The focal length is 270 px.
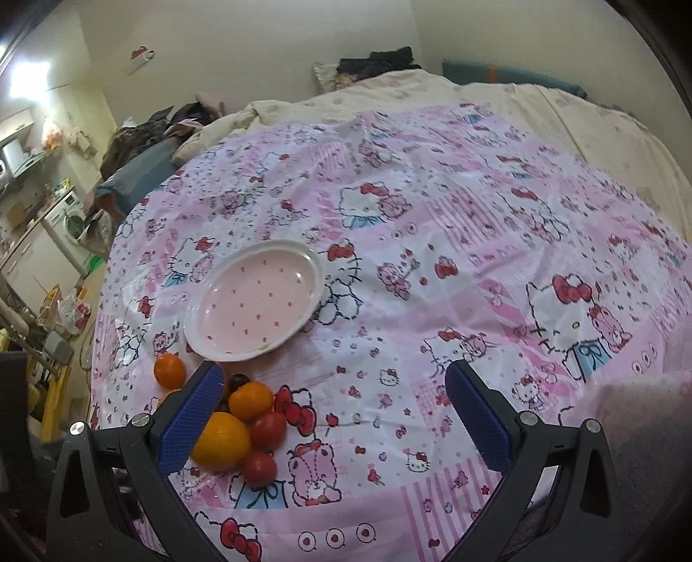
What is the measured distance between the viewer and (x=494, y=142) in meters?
0.50

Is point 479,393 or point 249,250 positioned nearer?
point 479,393

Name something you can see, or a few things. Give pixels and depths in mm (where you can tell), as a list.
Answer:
- pink patterned cloth (432,259): 303 mm
- washing machine (72,215)

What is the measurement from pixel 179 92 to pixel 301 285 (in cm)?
157.5

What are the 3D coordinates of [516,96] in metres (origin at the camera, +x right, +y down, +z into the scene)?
(0.613, -0.648, 0.563)

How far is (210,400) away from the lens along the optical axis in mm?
95

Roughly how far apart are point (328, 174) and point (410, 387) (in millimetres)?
442

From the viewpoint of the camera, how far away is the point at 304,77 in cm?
123.8

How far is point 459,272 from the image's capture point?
28.4 cm

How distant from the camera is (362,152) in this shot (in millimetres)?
495

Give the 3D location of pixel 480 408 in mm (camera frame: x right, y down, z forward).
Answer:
(49, 41, 74)

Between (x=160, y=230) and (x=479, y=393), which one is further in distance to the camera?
(x=160, y=230)

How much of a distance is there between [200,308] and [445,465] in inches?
13.52

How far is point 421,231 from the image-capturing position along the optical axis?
0.34 meters

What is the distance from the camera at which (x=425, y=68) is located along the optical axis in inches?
43.18

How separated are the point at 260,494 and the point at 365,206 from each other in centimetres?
41.1

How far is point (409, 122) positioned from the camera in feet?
2.06

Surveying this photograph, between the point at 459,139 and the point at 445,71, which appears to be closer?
the point at 459,139
